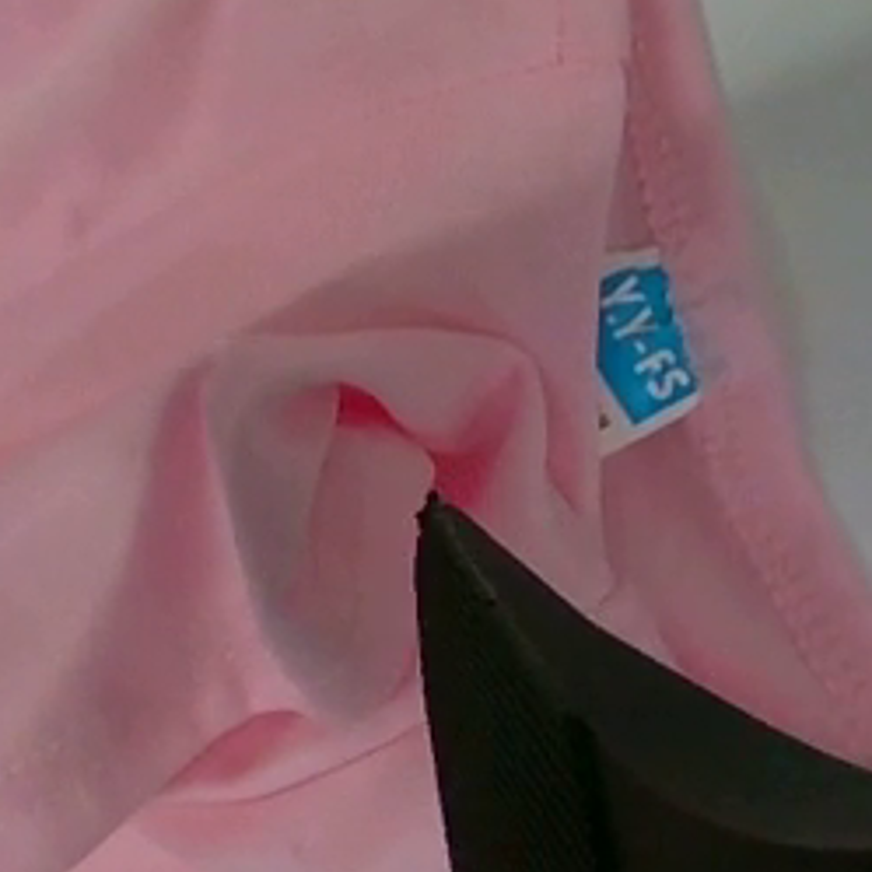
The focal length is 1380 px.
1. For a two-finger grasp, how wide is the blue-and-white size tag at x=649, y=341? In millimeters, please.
Roughly 13 mm.
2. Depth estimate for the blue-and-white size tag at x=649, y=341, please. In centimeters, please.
Roughly 19.1 cm.
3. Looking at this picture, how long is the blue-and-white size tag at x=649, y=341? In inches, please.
Roughly 1.0 in.
